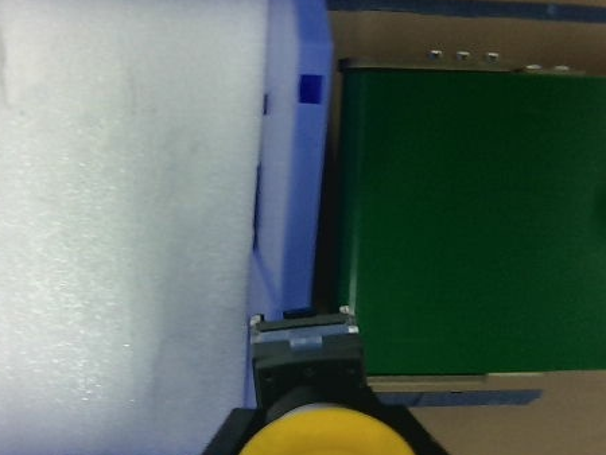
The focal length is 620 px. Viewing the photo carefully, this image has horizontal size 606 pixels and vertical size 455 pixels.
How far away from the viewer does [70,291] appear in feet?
1.056

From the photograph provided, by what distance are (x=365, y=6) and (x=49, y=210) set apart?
20.8 cm

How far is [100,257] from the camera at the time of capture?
0.322 metres

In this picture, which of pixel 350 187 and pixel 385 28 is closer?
pixel 350 187

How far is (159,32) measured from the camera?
31.2cm

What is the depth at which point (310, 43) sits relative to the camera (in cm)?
22.1

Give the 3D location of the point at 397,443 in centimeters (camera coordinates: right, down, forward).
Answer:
(1.9, 4.3, 12.5)

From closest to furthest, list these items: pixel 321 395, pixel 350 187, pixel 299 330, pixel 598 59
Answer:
1. pixel 321 395
2. pixel 299 330
3. pixel 350 187
4. pixel 598 59

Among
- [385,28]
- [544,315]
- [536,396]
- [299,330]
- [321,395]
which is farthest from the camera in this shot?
[536,396]

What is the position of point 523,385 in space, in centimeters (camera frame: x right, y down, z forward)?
(14.0, 10.1, 40.8)

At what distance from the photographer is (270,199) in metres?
0.297

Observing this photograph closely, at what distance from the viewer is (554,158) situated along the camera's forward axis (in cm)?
31.2

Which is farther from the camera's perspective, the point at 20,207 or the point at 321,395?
the point at 20,207

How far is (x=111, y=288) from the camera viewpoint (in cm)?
32.5

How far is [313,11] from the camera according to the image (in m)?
0.232

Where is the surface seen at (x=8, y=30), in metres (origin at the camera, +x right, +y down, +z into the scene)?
(-0.146, -0.098, 0.301)

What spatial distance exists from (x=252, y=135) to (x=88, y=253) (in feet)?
0.348

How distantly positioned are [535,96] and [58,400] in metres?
0.289

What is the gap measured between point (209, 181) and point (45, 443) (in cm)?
16.7

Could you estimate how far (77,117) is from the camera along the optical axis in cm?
31.1

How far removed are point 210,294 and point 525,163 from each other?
0.173 meters

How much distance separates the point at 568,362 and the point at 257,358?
0.219 meters

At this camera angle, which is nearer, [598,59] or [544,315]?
[544,315]
